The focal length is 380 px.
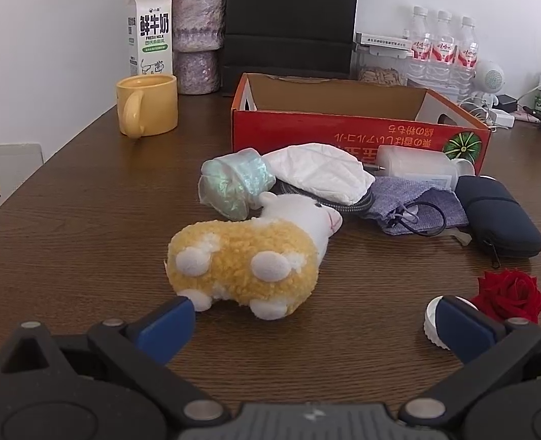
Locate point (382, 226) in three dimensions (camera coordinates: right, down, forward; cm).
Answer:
(10.4, 0.6, 34.4)

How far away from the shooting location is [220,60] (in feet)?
2.444

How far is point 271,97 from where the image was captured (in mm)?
621

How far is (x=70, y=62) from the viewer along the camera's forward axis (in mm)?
807

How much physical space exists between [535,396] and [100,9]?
3.238 ft

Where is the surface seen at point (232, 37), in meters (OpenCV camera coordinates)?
(-0.082, -0.358, 0.690)

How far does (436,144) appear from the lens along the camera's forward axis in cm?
43.0

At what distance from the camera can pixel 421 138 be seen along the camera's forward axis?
1.395ft

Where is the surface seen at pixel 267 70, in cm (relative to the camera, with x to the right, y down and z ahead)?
(-1.1, -29.7, 72.1)

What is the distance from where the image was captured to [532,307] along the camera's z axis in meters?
0.221

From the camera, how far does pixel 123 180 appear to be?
0.421 m

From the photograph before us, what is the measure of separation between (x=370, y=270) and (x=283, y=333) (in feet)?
0.320

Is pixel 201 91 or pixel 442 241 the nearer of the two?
pixel 442 241

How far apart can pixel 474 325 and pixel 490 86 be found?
2.867ft

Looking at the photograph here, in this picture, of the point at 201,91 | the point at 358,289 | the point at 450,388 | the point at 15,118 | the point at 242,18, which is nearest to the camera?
the point at 450,388

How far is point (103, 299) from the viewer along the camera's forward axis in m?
0.260

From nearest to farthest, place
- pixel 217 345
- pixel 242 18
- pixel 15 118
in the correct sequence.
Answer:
pixel 217 345 → pixel 242 18 → pixel 15 118

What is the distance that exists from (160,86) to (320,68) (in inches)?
13.72

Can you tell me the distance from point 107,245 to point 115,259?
0.023m

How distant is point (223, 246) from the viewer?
0.239 metres

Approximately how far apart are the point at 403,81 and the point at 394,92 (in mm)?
136

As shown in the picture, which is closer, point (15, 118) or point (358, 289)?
point (358, 289)

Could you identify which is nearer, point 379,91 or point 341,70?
point 379,91
